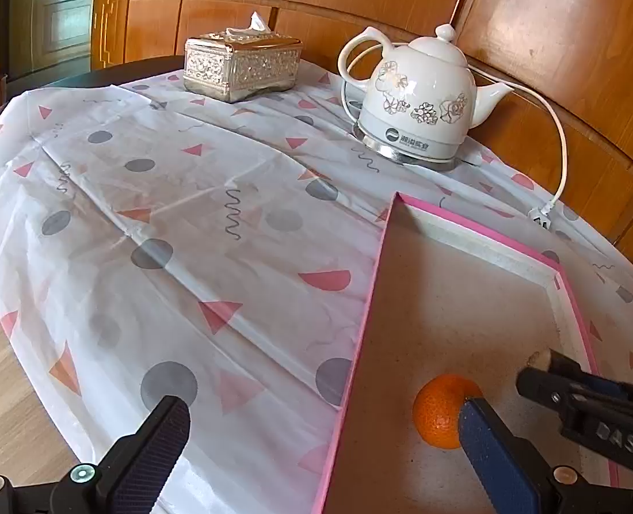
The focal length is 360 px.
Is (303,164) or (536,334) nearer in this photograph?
(536,334)

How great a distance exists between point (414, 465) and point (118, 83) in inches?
26.83

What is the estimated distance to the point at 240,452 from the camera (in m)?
0.144

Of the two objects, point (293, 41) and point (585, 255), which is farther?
point (293, 41)

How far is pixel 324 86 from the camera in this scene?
602 millimetres

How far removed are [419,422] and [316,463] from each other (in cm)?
5.4

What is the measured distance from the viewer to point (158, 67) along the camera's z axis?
23.80 inches

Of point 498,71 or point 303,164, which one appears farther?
point 498,71

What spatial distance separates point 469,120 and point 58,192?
0.475 meters

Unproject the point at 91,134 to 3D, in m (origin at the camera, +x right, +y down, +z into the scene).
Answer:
(-0.273, -0.158, 0.350)

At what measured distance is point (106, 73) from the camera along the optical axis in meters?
0.549

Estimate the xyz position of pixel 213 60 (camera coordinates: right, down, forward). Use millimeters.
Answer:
(-152, -297, 453)

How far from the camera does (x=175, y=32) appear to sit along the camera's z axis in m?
0.824

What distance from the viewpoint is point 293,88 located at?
58.3 cm

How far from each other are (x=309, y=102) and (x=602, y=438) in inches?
22.04

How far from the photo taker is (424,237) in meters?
0.307

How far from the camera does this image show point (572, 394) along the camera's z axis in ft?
0.433
